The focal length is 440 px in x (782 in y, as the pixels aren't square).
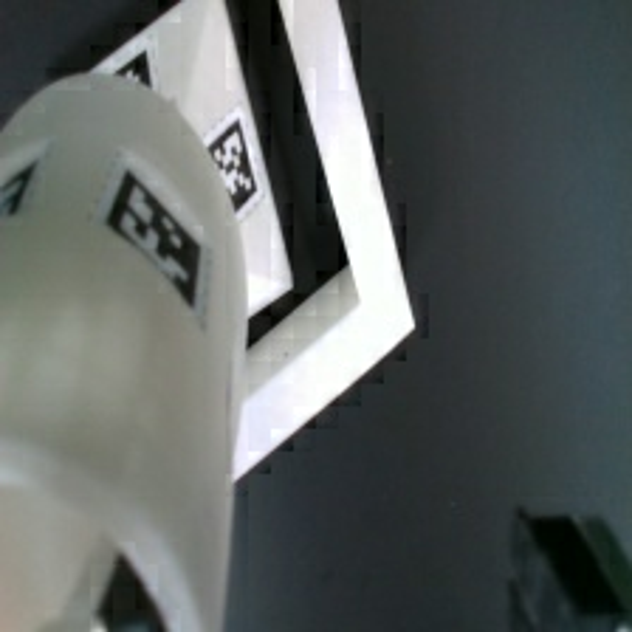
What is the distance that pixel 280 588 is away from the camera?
0.911 feet

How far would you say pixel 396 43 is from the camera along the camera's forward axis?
0.212m

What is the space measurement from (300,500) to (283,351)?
0.228 ft

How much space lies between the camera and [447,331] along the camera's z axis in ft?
0.817

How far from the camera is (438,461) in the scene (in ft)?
0.879

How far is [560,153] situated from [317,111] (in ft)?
0.439

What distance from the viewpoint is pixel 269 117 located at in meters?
0.212

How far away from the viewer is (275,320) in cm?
23.1

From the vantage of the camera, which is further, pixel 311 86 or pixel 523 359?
pixel 523 359

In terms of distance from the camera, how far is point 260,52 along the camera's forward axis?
0.672 feet

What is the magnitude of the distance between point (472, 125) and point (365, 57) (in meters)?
0.059

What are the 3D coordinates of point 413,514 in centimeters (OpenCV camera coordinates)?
(5.7, 7.1, 27.5)

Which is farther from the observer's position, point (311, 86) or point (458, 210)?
point (458, 210)

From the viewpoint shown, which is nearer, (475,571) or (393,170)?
(393,170)

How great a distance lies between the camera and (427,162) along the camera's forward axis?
8.90 inches

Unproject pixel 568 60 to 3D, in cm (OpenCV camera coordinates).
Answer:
(12.3, -7.0, 22.2)

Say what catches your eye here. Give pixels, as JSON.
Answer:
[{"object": "shade", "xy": [114, 311]}]

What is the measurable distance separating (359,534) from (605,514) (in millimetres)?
162
